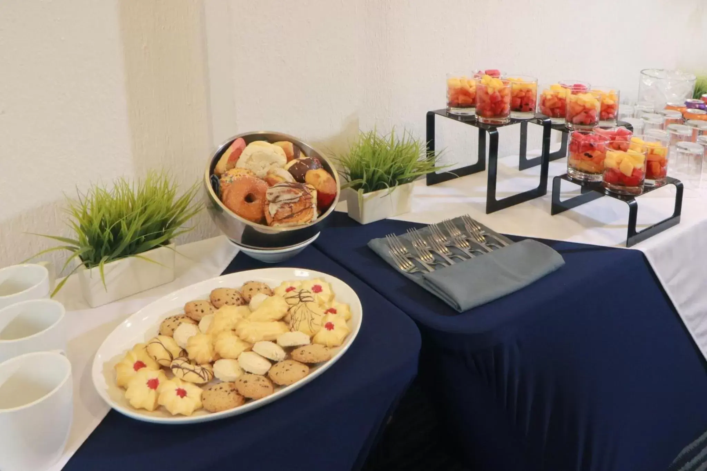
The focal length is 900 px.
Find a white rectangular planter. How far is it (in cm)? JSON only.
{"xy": [127, 276], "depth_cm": 154.6}
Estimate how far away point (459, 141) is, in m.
2.257
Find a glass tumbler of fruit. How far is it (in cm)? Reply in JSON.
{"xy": [653, 157], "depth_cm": 176.1}
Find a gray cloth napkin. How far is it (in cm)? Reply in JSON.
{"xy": [480, 272], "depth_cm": 155.4}
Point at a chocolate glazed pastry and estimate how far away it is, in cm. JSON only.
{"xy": [290, 204], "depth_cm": 156.3}
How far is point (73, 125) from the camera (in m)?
1.623
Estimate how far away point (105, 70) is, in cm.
162.9
